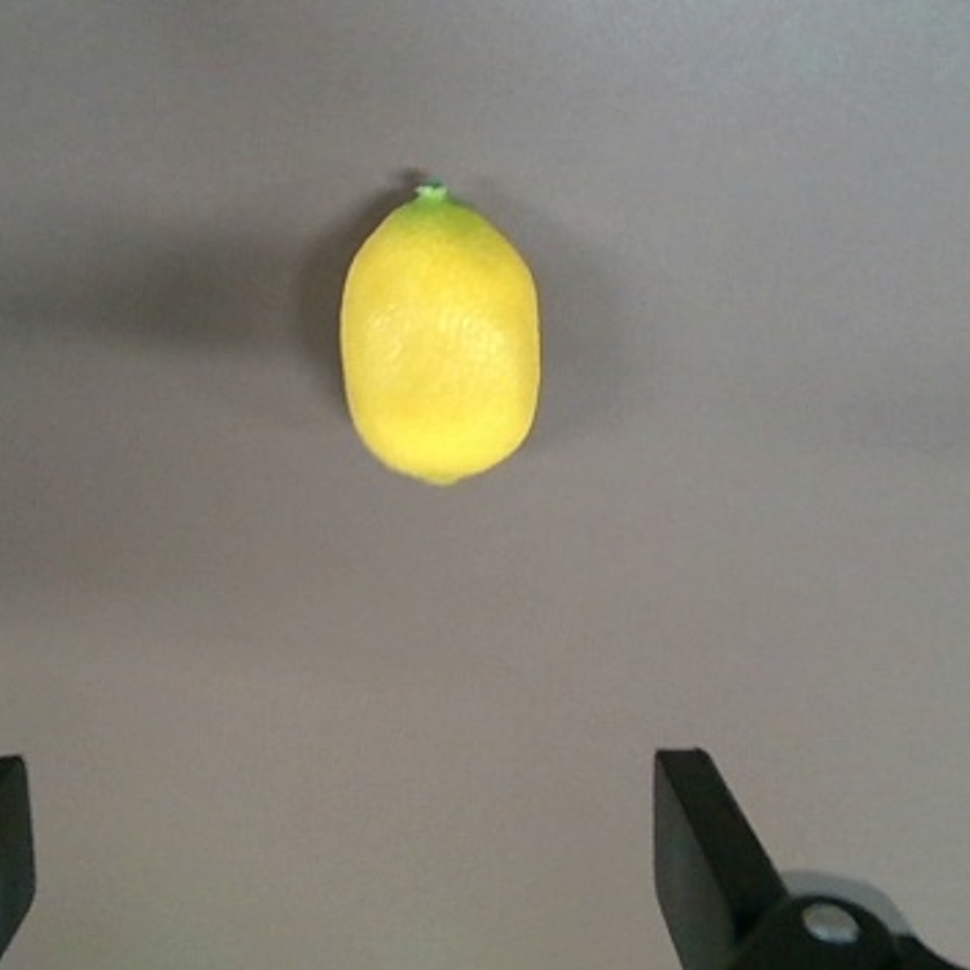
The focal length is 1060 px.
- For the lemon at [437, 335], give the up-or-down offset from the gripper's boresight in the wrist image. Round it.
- Up 2 inches
